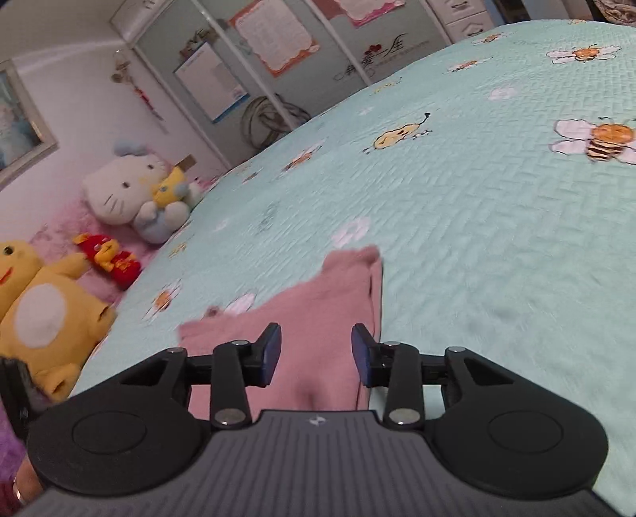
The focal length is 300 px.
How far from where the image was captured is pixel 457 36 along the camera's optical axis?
1478 mm

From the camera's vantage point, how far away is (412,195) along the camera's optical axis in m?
0.306

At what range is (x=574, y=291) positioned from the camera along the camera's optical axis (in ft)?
0.410

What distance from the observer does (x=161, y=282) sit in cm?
71.8

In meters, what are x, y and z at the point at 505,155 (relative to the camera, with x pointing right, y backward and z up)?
(0.194, -0.252, 0.109)

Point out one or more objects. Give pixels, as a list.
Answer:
- yellow plush (43, 314)

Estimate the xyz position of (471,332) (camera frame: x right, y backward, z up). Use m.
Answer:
(0.090, -0.157, -0.043)

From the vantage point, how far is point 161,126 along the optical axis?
6.387ft

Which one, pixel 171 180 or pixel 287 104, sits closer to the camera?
pixel 171 180

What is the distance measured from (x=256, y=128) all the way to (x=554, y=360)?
8.218 ft

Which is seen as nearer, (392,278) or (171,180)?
(392,278)

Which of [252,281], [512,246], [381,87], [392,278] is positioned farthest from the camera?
[381,87]

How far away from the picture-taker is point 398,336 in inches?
7.45

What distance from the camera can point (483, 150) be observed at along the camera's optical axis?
0.284 meters

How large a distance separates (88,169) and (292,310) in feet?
6.021

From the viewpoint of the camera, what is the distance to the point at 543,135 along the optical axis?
9.11 inches

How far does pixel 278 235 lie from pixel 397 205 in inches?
8.11

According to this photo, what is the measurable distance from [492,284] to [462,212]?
89 millimetres
